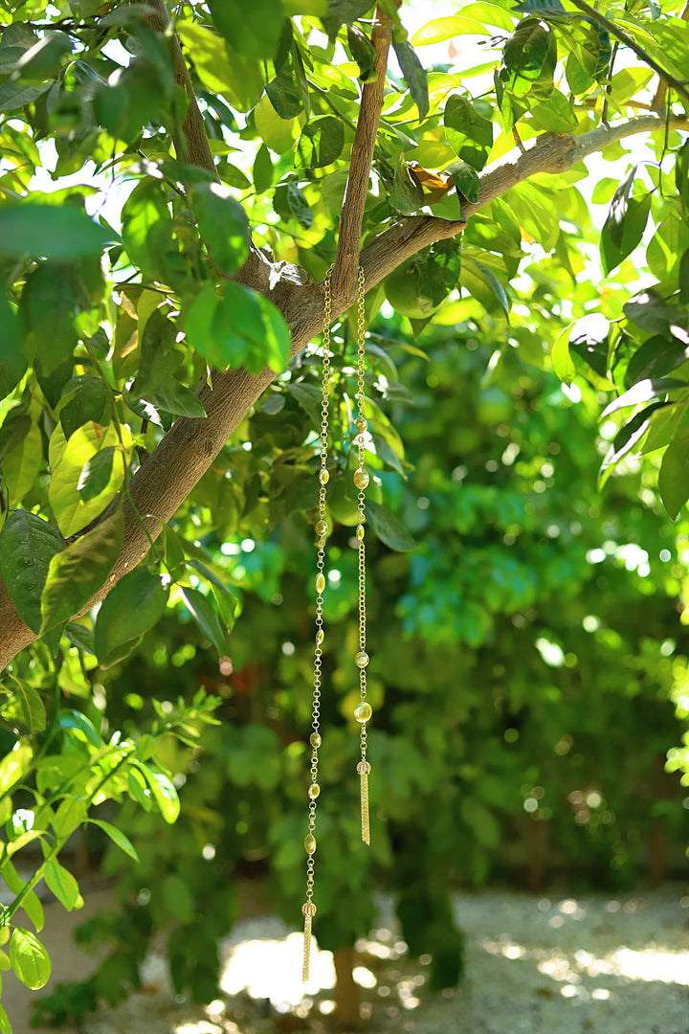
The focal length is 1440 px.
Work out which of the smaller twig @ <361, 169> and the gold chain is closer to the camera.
smaller twig

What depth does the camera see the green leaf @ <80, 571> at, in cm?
77.9

